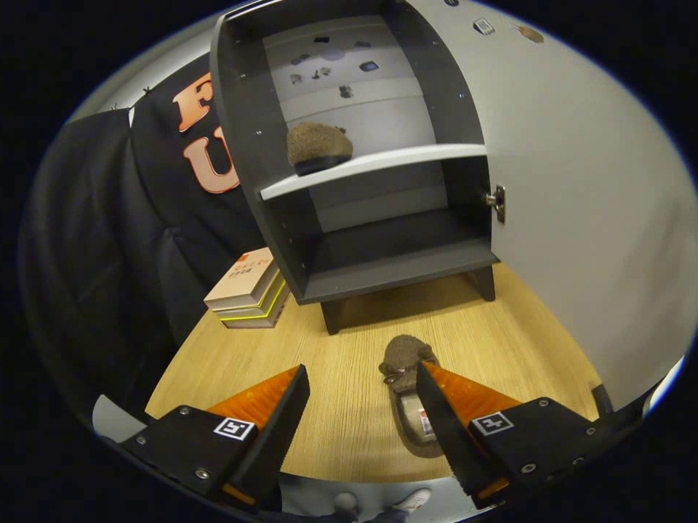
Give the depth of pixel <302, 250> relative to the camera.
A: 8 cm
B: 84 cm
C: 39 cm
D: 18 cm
C: 39 cm
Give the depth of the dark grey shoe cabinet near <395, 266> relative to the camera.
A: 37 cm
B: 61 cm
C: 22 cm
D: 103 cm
A: 37 cm
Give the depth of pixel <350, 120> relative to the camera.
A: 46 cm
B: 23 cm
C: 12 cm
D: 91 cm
A: 46 cm
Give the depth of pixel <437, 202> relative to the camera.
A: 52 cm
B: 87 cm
A: 52 cm
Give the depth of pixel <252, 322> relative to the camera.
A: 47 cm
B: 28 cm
A: 47 cm
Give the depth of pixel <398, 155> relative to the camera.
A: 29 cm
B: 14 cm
A: 29 cm
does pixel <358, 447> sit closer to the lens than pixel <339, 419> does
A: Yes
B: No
A: Yes
